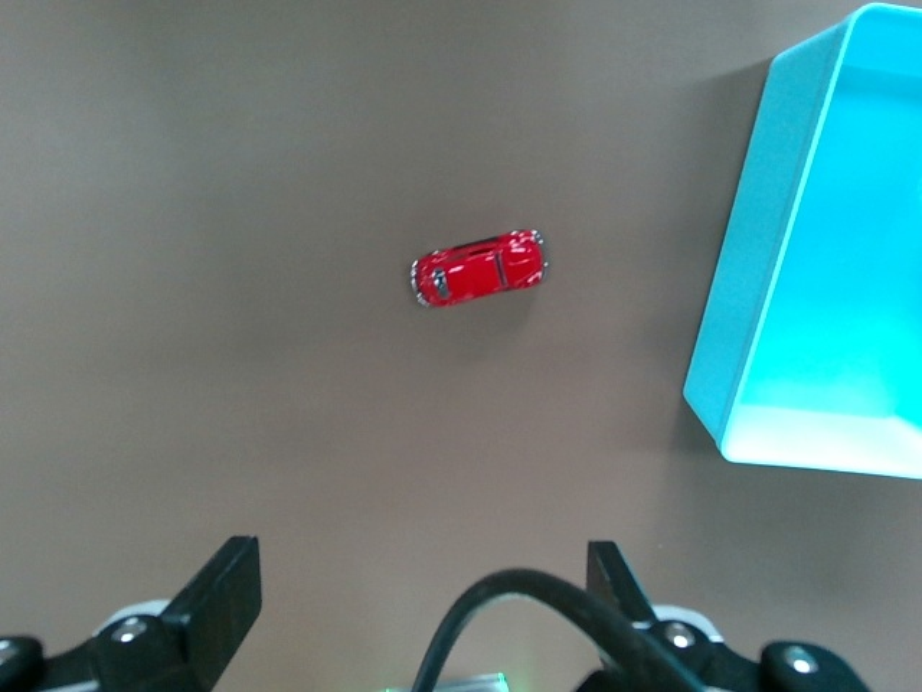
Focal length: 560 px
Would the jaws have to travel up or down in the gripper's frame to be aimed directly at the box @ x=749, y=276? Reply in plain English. Go up.
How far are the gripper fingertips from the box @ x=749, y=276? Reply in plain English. Distance is 12.4 inches.
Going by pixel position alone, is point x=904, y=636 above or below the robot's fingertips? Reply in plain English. Point x=904, y=636 appears below the robot's fingertips in the shot.
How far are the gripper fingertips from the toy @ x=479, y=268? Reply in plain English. Distance is 9.7 inches.
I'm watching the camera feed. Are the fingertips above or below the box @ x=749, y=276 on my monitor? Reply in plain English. The fingertips appear below the box @ x=749, y=276 in the 2D image.
